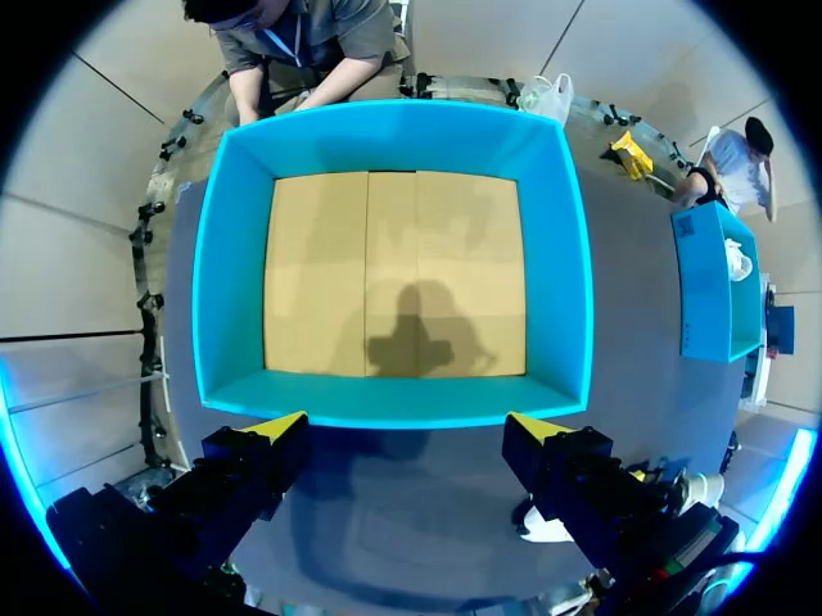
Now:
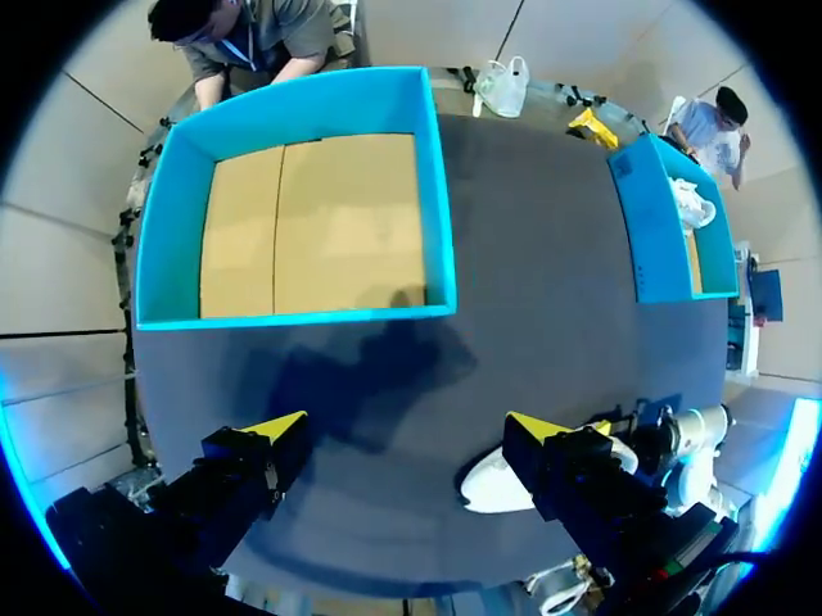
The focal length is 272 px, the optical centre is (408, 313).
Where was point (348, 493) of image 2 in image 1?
[418, 531]
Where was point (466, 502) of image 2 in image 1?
[525, 533]
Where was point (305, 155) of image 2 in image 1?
[394, 187]
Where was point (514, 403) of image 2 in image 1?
hidden
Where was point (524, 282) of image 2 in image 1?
[600, 344]
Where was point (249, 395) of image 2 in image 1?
[325, 448]
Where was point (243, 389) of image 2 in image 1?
[318, 442]
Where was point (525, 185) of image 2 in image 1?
[609, 245]
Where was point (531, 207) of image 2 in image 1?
[611, 269]
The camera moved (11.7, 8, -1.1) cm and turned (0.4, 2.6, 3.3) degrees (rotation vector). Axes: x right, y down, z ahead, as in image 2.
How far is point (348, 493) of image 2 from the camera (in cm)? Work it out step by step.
Match in image 1: (418, 531)
Lens distortion: too large to triangulate
Estimated depth ≈ 35.5 cm
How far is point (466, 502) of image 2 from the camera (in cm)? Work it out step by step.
Match in image 1: (525, 533)
Lens distortion: too large to triangulate
Estimated depth ≈ 36.3 cm
